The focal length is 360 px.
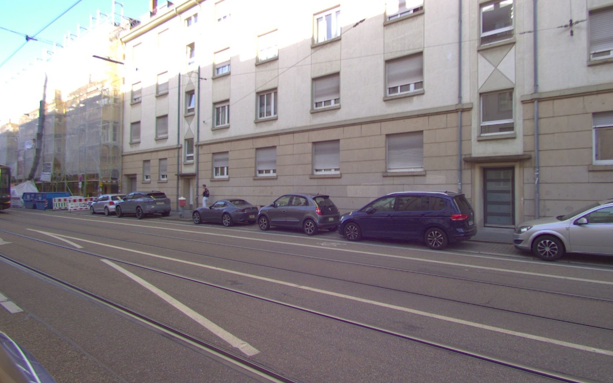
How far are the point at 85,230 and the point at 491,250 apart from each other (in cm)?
1483

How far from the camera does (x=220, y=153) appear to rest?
23.1 m

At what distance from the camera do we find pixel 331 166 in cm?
1765

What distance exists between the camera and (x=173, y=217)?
22440 mm

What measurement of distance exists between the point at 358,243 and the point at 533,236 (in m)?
4.78

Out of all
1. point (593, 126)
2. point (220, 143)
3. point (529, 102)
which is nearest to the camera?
point (593, 126)

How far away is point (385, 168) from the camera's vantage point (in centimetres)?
1565

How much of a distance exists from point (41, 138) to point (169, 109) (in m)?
21.6

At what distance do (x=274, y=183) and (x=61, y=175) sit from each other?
1266 inches

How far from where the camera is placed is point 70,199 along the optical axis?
3124cm

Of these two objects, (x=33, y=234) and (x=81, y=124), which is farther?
(x=81, y=124)

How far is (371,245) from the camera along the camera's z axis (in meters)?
11.2

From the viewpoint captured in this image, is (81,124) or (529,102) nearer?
(529,102)

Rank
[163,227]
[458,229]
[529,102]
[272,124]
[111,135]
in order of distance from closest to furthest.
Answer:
[458,229]
[529,102]
[163,227]
[272,124]
[111,135]

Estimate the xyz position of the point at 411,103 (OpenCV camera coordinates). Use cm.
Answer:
(441, -360, 1486)

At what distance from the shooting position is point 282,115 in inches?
767

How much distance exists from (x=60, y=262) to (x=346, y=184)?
38.5 ft

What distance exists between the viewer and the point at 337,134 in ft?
56.3

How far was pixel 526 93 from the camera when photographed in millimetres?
12243

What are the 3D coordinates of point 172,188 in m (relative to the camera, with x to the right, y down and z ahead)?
(-9.76, -0.19, 26.25)

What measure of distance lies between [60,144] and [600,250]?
156 feet

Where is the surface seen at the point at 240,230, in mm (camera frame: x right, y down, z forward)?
(-2860, 1673, 15706)

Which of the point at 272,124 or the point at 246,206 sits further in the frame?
the point at 272,124
